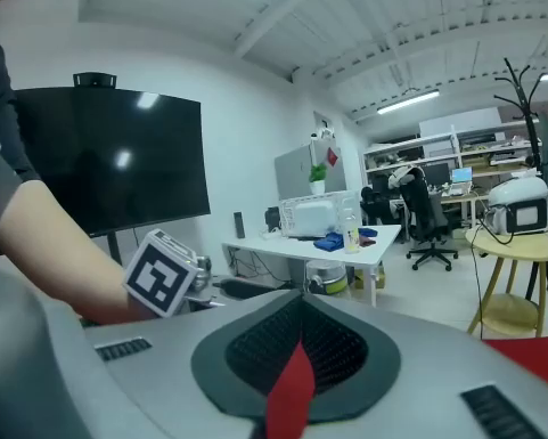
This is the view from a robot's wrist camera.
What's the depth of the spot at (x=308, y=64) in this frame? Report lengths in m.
Approx. 1.90 m.
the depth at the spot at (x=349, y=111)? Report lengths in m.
Approx. 3.31 m.
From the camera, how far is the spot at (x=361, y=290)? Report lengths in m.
Approx. 1.53 m.
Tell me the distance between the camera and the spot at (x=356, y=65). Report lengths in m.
Approx. 1.81 m.
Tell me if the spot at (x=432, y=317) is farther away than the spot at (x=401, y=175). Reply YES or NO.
NO.
